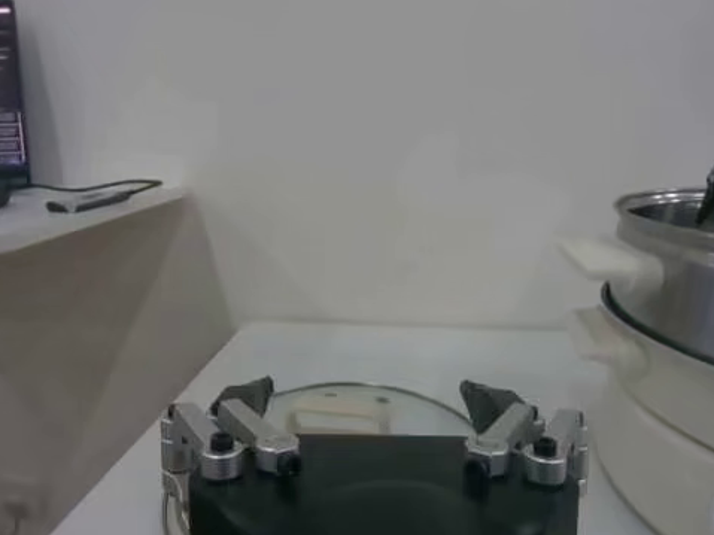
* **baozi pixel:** No baozi visible
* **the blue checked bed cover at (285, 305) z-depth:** Blue checked bed cover not visible
